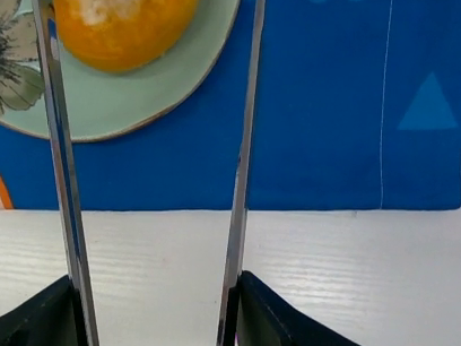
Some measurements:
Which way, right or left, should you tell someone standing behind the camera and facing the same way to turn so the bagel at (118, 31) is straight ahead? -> left
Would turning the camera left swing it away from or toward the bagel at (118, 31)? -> toward
